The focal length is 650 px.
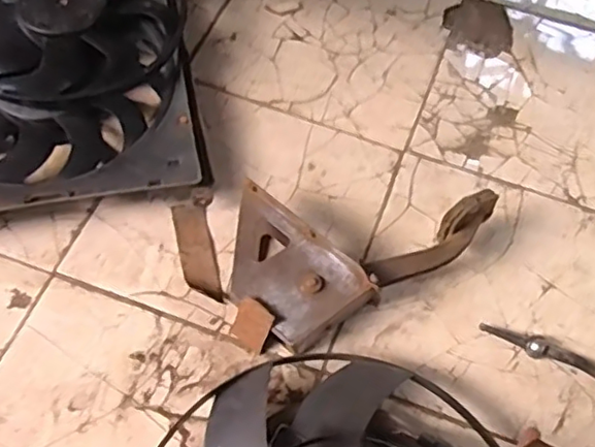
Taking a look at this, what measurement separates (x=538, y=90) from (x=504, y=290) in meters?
0.395

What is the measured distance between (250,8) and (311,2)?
0.113 metres

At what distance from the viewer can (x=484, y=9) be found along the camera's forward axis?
47.68 inches

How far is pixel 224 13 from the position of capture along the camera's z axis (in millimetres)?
1164

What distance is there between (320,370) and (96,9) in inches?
25.06

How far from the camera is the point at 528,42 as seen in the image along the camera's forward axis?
1.172m

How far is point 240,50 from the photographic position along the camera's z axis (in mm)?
1130

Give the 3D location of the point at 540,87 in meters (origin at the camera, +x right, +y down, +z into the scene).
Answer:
(0.421, -0.233, 1.118)

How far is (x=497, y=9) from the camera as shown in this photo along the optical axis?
1.216 m

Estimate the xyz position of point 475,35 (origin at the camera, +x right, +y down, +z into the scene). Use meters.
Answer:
(0.322, -0.335, 1.174)

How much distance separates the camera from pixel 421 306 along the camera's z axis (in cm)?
90.2

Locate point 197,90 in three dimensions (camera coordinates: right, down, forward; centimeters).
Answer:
(-16.1, -21.4, 106.5)

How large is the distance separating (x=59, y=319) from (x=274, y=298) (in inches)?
11.40

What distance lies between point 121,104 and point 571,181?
706 millimetres

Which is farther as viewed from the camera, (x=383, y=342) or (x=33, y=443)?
(x=383, y=342)

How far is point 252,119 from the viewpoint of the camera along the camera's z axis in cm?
105.2

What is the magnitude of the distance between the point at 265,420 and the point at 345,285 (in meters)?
0.200

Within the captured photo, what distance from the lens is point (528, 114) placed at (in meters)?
1.088

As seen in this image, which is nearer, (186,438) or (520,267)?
(186,438)

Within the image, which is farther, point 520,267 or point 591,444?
point 520,267

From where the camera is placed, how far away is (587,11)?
1.216 meters
